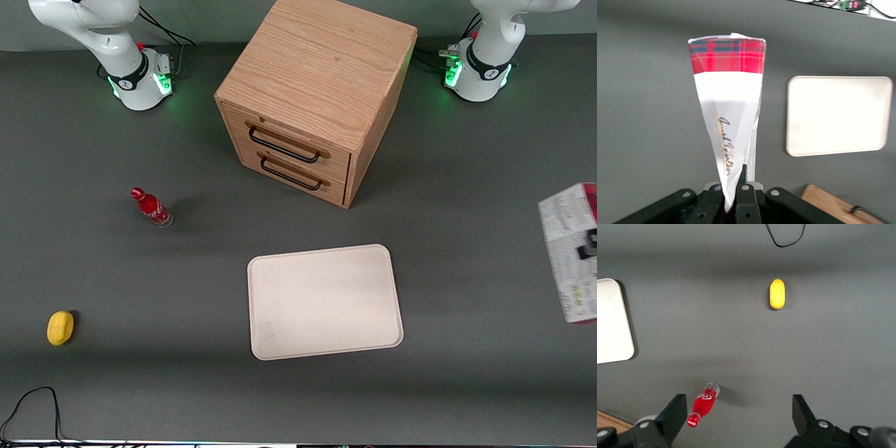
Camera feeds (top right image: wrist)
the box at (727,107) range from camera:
10.0 cm
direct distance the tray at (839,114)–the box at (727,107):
61.0 cm
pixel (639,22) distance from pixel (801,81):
48.8 cm
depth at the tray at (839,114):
61.5 cm
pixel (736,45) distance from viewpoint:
9.6 cm
